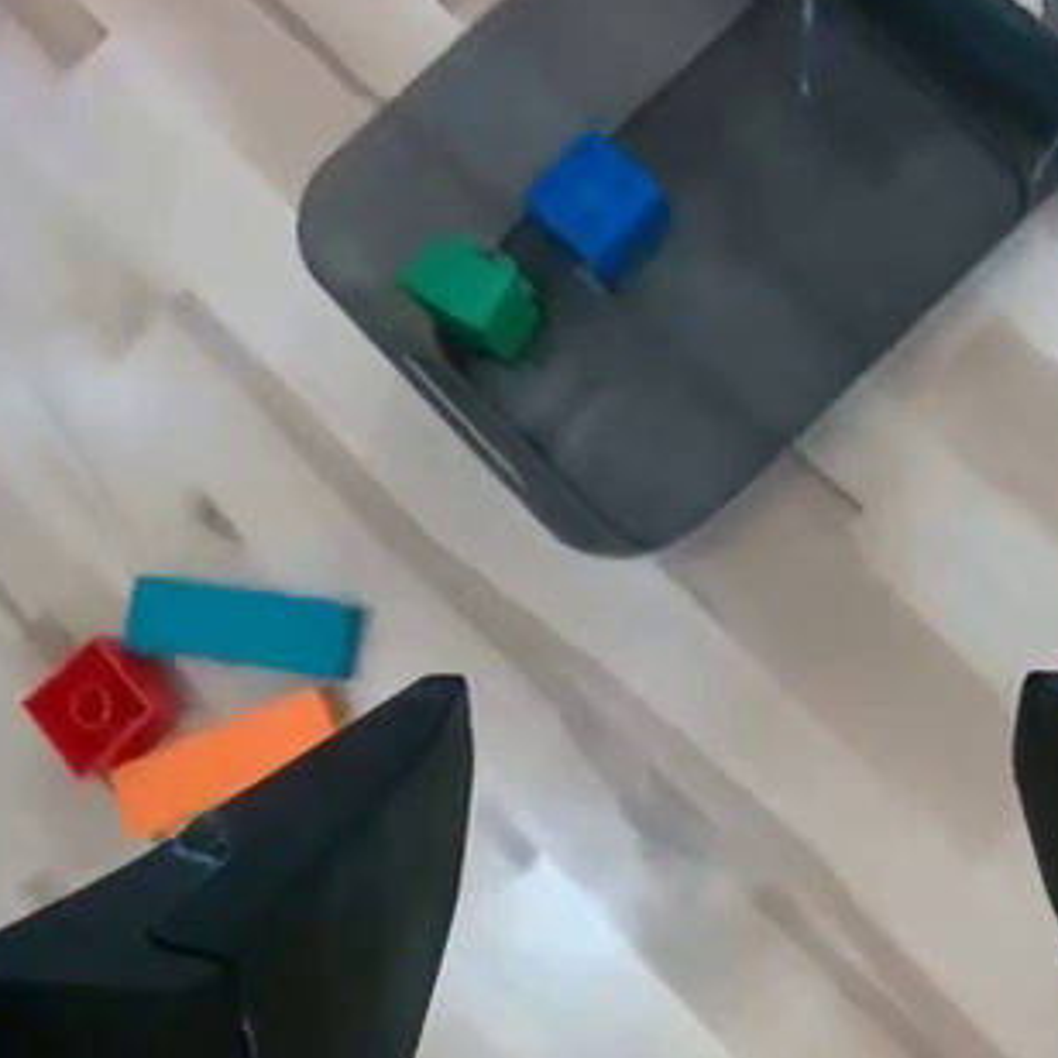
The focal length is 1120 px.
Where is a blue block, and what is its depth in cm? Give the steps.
Position in the image: (595, 211)
Edge pixels: (550, 162), (652, 253)
Size in pixels = sqrt((652 - 550)^2 + (253 - 162)^2) = 137 px
True size: about 4.3 cm
Depth = focal length * true size / size in pixels = 1120 * 4.3 / 137 = 35.2 cm
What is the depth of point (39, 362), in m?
0.385
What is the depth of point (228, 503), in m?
0.370
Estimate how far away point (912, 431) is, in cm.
34.9
